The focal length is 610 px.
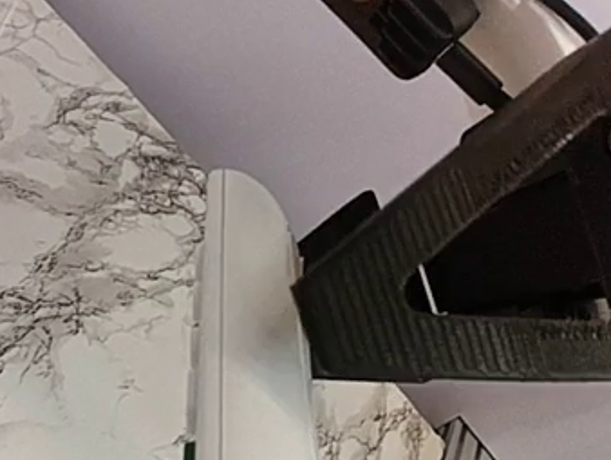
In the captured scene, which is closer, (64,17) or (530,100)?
(530,100)

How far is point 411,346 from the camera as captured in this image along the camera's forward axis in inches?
3.53

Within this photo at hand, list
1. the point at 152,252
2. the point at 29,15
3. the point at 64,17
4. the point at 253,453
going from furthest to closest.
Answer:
the point at 64,17 → the point at 29,15 → the point at 152,252 → the point at 253,453

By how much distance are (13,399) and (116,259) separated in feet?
0.49

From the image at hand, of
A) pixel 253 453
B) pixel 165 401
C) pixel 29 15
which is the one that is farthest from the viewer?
pixel 29 15

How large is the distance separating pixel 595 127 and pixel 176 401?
0.36 meters

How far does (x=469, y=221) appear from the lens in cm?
9.3

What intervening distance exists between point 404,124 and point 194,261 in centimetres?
23.2

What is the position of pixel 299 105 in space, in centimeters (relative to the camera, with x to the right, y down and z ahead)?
(-0.6, -12.2, 59.5)

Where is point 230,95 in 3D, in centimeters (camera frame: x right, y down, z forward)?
(-7.6, -13.9, 61.8)

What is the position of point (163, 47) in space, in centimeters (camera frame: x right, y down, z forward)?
(-15.0, -19.8, 62.8)

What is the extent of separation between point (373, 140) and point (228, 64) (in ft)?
0.55

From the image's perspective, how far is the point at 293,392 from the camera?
0.10 metres

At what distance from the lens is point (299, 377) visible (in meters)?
0.10

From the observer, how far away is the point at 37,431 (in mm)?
310

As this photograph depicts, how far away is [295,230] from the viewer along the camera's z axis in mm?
636

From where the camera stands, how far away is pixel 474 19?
0.15 meters

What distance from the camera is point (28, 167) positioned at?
0.43 meters

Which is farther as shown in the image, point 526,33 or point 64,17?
point 64,17

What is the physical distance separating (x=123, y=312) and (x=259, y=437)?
1.151 ft

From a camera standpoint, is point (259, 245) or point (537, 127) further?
point (259, 245)

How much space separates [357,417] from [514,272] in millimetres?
439

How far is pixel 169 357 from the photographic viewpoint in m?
0.42
